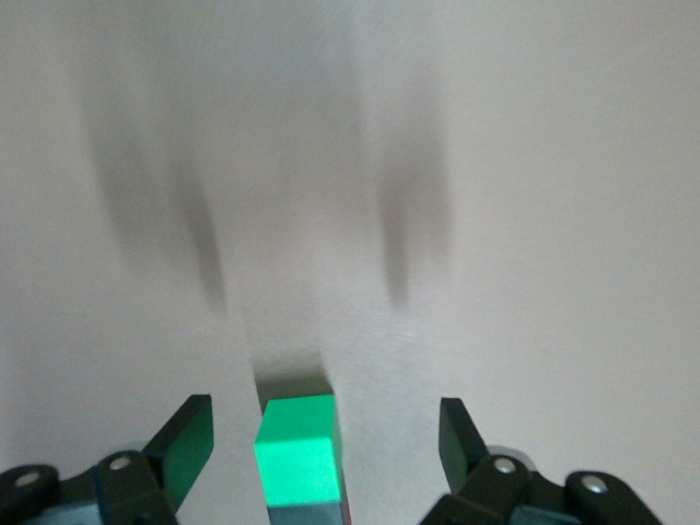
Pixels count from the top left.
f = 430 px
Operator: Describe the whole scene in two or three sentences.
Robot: A block with a bright green face sits on a plain, pale surface near the bottom of the view. Two black gripper fingers with silver screws come in from the lower left and lower right, on either side of the block. Soft grey shadows fall across the surface above them.
Operator: Looking at this photo, what's the depth of the point at <551, 138>? In mm, please. Digits only.
Robot: 192
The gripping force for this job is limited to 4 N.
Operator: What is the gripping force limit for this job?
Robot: 4 N
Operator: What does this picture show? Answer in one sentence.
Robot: It shows a robot gripper's two black fingers on either side of a block with a green face on a plain, light surface.
Operator: Estimate depth: the green cube located at <295, 452>. In mm, please. Digits only.
Robot: 183
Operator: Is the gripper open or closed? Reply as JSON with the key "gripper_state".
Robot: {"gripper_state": "open"}
